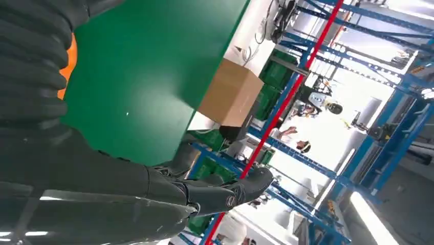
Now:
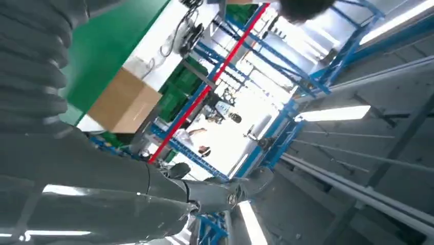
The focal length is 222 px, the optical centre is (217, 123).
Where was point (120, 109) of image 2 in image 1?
[227, 100]
